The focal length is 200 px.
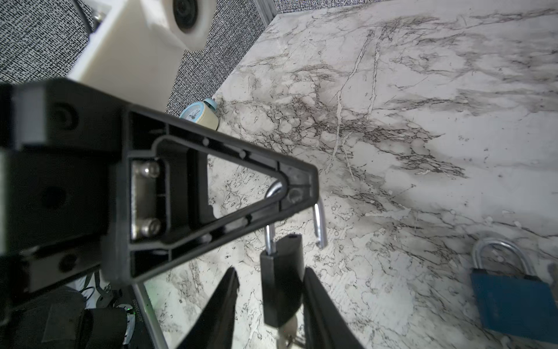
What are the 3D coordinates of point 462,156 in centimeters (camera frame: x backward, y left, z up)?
(-22.6, -22.3, 1.2)

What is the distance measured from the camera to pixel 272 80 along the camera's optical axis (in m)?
0.46

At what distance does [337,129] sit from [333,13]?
33.4cm

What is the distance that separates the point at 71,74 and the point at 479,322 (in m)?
0.32

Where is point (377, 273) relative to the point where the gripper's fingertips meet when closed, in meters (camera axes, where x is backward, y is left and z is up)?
(-0.117, -0.117, -0.058)

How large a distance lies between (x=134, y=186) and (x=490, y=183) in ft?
1.02

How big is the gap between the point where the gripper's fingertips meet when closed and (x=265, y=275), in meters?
0.01

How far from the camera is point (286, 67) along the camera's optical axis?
46.0cm

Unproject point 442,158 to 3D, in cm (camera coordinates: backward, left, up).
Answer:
(-23.4, -20.7, 1.0)

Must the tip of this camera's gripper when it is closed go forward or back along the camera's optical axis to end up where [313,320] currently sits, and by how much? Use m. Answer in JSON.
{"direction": "back", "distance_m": 0.025}

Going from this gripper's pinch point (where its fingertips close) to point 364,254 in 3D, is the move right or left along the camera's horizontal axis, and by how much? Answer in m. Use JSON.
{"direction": "right", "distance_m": 0.109}

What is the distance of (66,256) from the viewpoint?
0.228ft

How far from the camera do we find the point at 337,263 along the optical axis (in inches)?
9.12

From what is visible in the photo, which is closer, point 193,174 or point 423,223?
point 193,174

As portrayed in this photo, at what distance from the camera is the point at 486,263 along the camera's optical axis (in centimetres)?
18.0

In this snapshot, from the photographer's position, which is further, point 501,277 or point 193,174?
point 501,277

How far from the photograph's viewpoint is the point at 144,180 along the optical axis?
0.08 m

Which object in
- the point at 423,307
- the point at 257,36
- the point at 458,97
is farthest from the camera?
the point at 257,36

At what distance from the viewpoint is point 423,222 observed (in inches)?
8.42

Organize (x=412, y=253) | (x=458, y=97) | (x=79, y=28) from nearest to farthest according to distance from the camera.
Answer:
(x=412, y=253), (x=458, y=97), (x=79, y=28)

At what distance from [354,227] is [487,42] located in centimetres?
31.1

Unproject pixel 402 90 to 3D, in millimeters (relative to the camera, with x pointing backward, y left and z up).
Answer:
(-300, -202, 111)

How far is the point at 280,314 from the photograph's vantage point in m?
0.08

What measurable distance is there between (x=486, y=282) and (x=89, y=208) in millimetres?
277

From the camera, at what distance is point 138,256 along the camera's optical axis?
0.07 metres

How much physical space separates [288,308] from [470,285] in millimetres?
205
